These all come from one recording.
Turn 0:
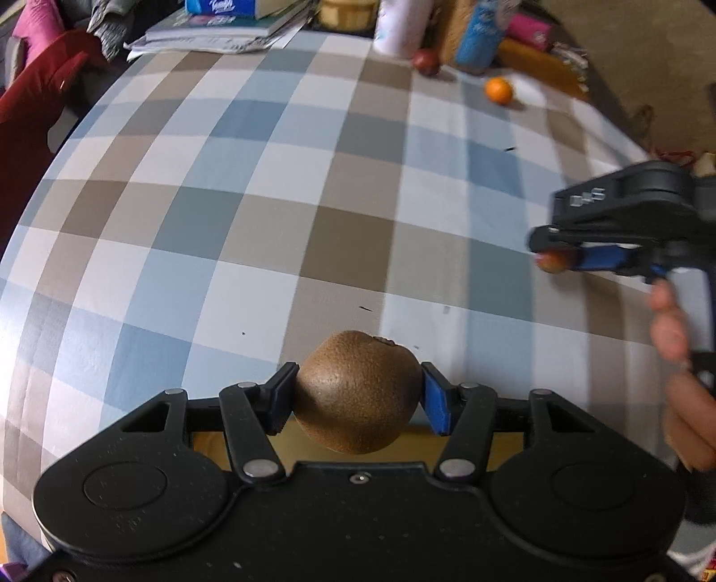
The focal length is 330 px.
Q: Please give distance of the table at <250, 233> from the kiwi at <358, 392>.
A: 178 millimetres.
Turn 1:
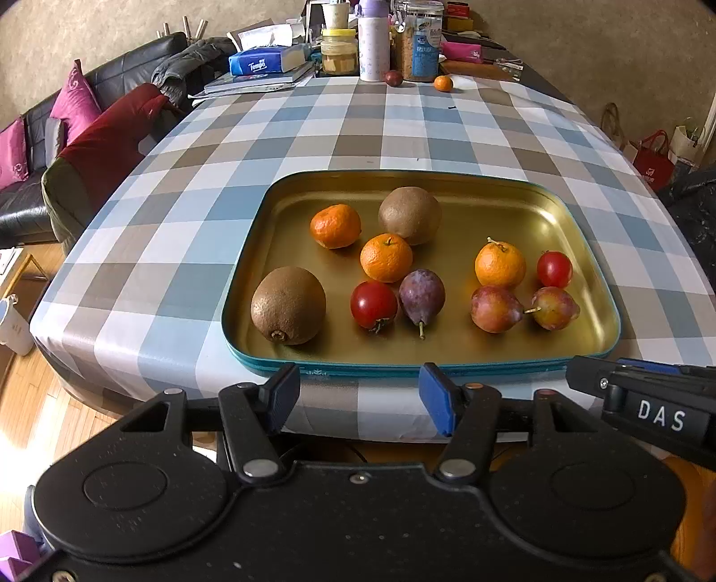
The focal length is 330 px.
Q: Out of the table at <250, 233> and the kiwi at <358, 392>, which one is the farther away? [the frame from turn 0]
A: The table.
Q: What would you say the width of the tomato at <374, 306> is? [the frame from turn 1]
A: 35 millimetres.
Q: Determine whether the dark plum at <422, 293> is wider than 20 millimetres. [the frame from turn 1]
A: Yes.
